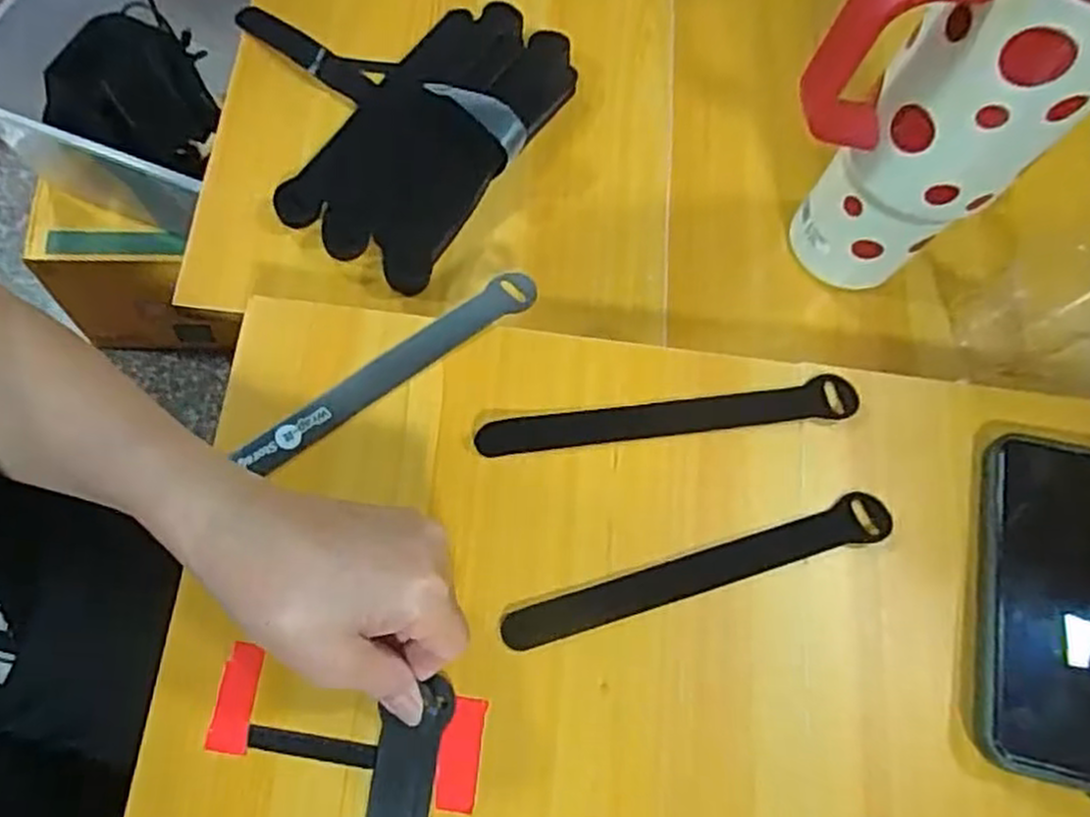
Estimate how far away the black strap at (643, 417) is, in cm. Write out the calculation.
Edges: (473, 434), (856, 393)
Actual size ≈ 19.6 cm
Size in pixels = sqrt((856 - 473)^2 + (434 - 393)^2) = 385 px
Focal length ≈ 780 px
Distance = focal length * actual size / size in pixels = 780 * 19.6 / 385 = 39.7 cm
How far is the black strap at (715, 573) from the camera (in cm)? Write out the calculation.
Edges: (499, 630), (888, 509)
Actual size ≈ 19.4 cm
Size in pixels = sqrt((888 - 499)^2 + (630 - 509)^2) = 407 px
Distance = focal length * actual size / size in pixels = 780 * 19.4 / 407 = 37.2 cm
